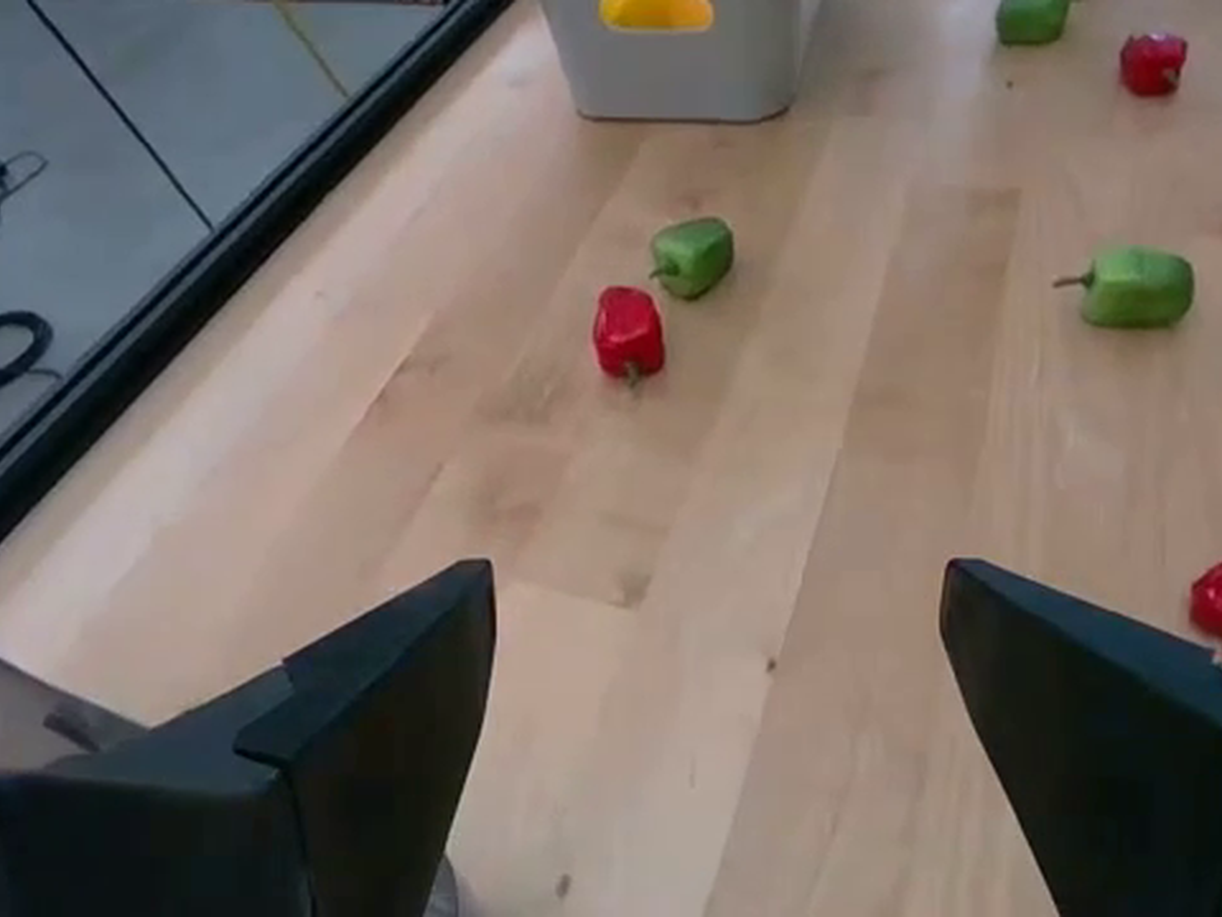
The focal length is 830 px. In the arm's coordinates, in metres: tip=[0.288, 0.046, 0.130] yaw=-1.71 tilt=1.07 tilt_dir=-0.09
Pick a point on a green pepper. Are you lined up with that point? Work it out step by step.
Green pepper: pixel (693, 245)
Going straight down, the gripper lands at: (745, 894)
Offset right in the image ≈ -0.001 m
Offset up in the image ≈ 0.241 m
Image right, in the arm's axes = (cos(yaw), sin(yaw)) = (cos(-1.71), sin(-1.71)) = (-0.139, -0.990)
Image up, in the arm's axes = (-sin(yaw), cos(yaw)) = (0.990, -0.139)
Move = offset right * image right + offset up * image up = -0.001 * (-0.139, -0.990) + 0.241 * (0.990, -0.139) = (0.239, -0.033) m
New position = tip + move = (0.288, 0.046) + (0.239, -0.033) = (0.527, 0.013) m
Distance to move = sqrt(0.239^2 + (-0.033)^2) = 0.241 m
Lined up (within 0.02 m)? 0.241 >= 0.02, so no
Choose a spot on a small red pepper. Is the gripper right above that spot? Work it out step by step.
Small red pepper: pixel (630, 347)
Going straight down, the gripper lands at: (745, 894)
Offset right in the image ≈ -0.028 m
Offset up in the image ≈ 0.189 m
Image right, in the arm's axes = (cos(yaw), sin(yaw)) = (cos(-1.71), sin(-1.71)) = (-0.139, -0.990)
Image up, in the arm's axes = (-sin(yaw), cos(yaw)) = (0.990, -0.139)
Move = offset right * image right + offset up * image up = -0.028 * (-0.139, -0.990) + 0.189 * (0.990, -0.139) = (0.191, 0.001) m
New position = tip + move = (0.288, 0.046) + (0.191, 0.001) = (0.479, 0.047) m
Distance to move = sqrt(0.191^2 + 0.001^2) = 0.191 m
Lined up (within 0.02 m)? 0.191 >= 0.02, so no
